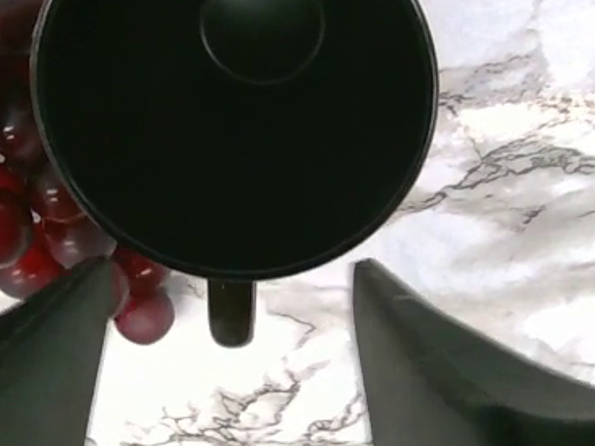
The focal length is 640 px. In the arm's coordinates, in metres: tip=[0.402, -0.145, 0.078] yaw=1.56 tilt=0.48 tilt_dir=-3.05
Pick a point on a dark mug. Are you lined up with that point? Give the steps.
Dark mug: at (237, 59)
Going straight down, the gripper lands at: (230, 272)
Gap right in the picture ≈ -0.001 m
Gap up in the picture ≈ 0.040 m
Picture right, in the arm's axes = (cos(yaw), sin(yaw)) = (cos(1.56), sin(1.56)) = (0.011, 1.000)
Picture up, in the arm's axes = (-sin(yaw), cos(yaw)) = (-1.000, 0.011)
Move = gap right · picture right + gap up · picture up = -0.001 · (0.011, 1.000) + 0.040 · (-1.000, 0.011) = (-0.040, -0.001) m
Goal = tip + move = (0.402, -0.145) + (-0.040, -0.001) = (0.362, -0.146) m
Length of the move = √((-0.040)² + (-0.001)²) = 0.040 m
Lined up (within 0.02 m)? 0.040 ≥ 0.02, so no
